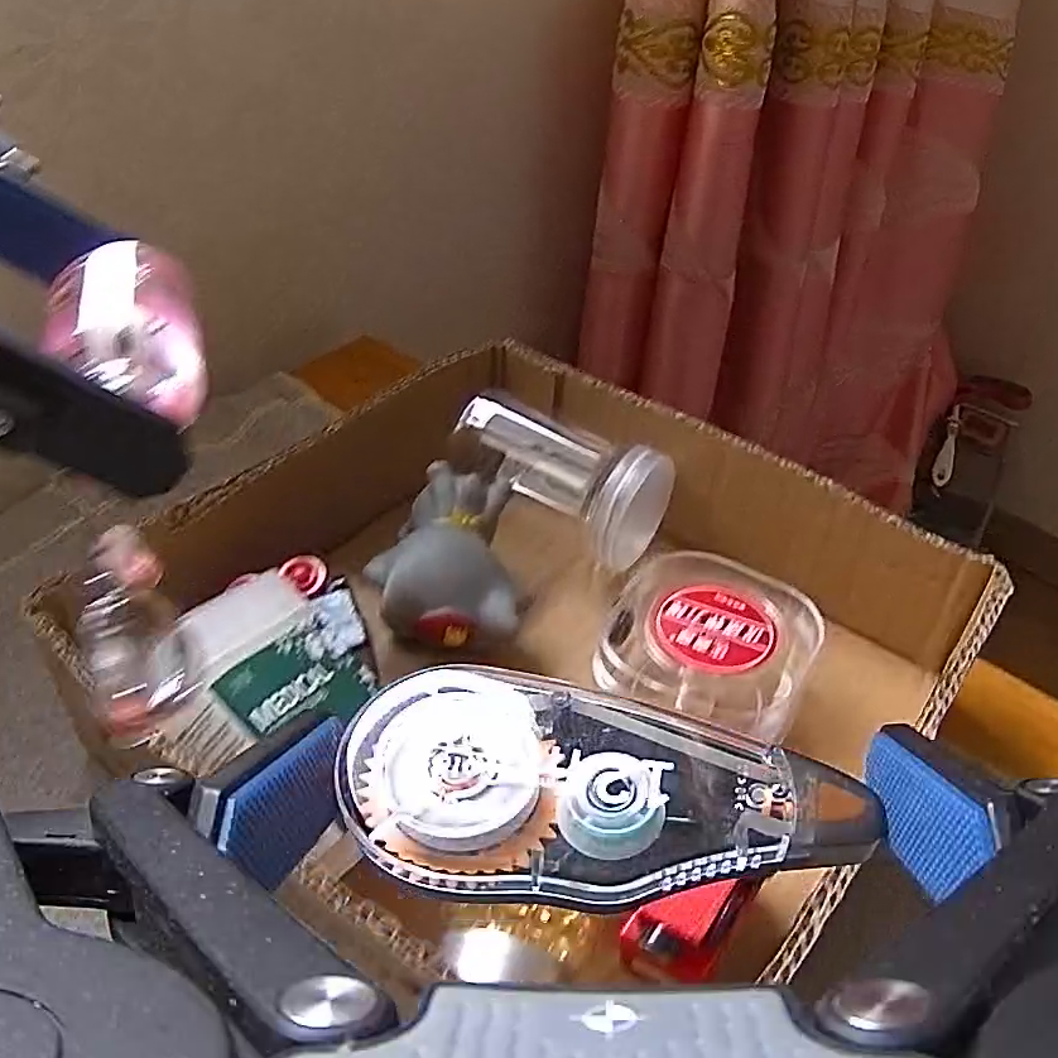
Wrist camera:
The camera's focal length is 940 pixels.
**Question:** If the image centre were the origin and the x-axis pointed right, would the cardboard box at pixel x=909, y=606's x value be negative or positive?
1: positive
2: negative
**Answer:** 1: positive

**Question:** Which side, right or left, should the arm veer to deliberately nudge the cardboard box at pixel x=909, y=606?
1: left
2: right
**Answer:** 2: right

